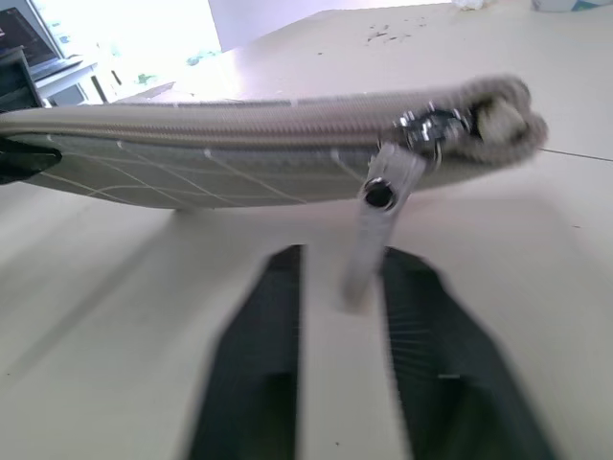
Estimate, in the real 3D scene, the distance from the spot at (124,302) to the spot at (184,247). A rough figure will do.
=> I'd say 44 millimeters.
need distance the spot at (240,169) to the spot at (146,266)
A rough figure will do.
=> Just about 126 millimeters.
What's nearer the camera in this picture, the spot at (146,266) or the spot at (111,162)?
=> The spot at (111,162) is nearer the lens.
